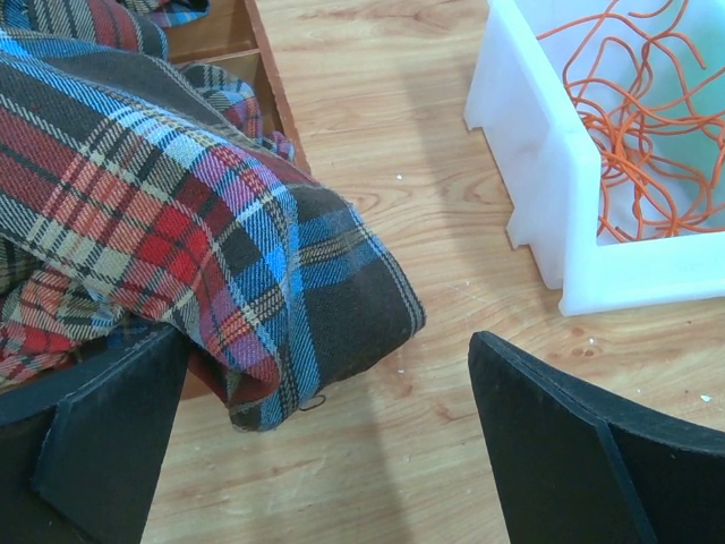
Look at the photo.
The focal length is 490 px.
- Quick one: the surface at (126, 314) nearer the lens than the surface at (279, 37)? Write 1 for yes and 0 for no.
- 1
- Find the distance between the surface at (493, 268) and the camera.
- It's roughly 25.8 cm from the lens.
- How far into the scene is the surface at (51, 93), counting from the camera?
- I'd estimate 11.2 cm.
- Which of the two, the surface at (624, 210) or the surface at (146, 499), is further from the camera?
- The surface at (624, 210), it's more distant.
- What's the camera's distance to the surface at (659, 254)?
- Somewhere near 21.3 cm.
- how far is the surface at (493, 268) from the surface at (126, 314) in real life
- I get 18.2 cm.
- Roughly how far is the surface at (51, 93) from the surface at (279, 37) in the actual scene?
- roughly 28.4 cm
